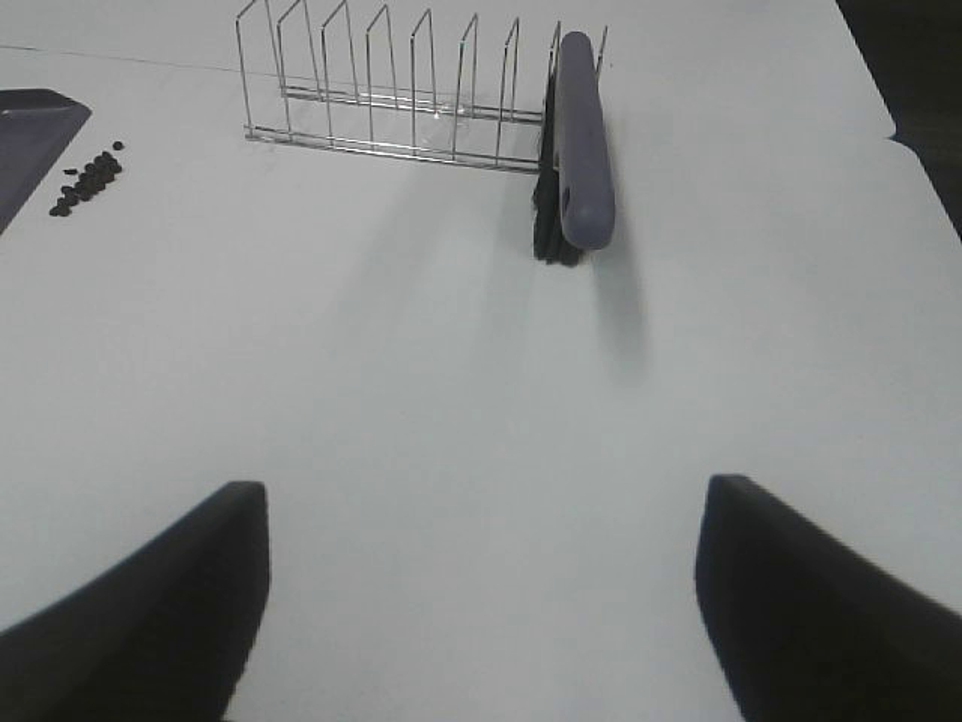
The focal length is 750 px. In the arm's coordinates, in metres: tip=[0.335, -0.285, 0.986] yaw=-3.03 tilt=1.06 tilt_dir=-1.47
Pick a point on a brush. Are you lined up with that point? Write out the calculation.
Brush: at (579, 134)
Spot straight below the gripper: below the picture
Error right in the picture ≈ 0.069 m
Error up in the picture ≈ 0.329 m
Picture right, in the arm's axes = (cos(yaw), sin(yaw)) = (cos(-3.03), sin(-3.03)) = (-0.994, -0.111)
Picture up, in the arm's axes = (-sin(yaw), cos(yaw)) = (0.111, -0.994)
Move = error right × picture right + error up × picture up = 0.069 × (-0.994, -0.111) + 0.329 × (0.111, -0.994) = (-0.032, -0.335) m
Goal = tip + move = (0.335, -0.285) + (-0.032, -0.335) = (0.303, -0.620) m
Length of the move = √((-0.032)² + (-0.335)²) = 0.337 m
Lined up (within 0.02 m)? 0.337 ≥ 0.02, so no
